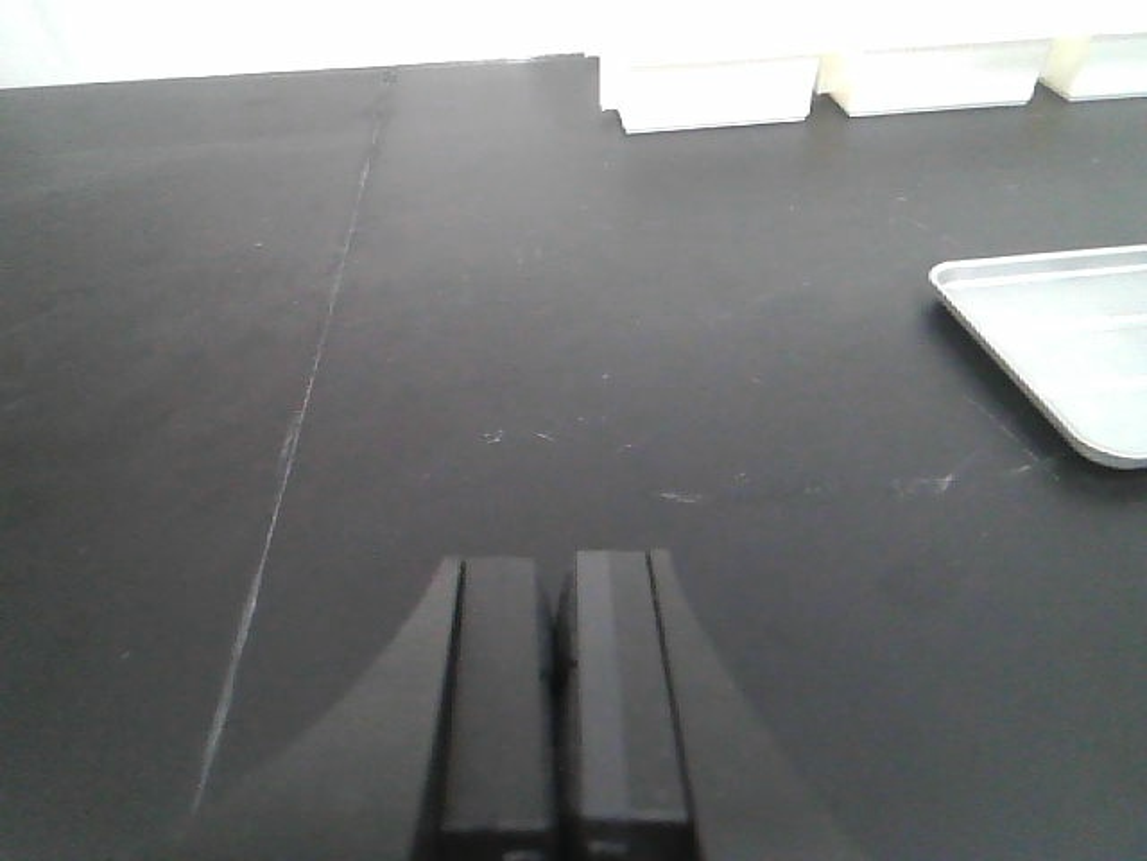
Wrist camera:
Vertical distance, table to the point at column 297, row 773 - 0.16 m
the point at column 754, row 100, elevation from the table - 0.02 m
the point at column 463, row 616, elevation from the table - 0.15 m
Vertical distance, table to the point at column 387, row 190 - 0.00 m
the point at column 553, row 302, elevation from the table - 0.00 m
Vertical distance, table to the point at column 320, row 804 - 0.16 m
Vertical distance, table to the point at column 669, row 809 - 0.15 m
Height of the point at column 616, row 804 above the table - 0.15 m
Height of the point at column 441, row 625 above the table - 0.15 m
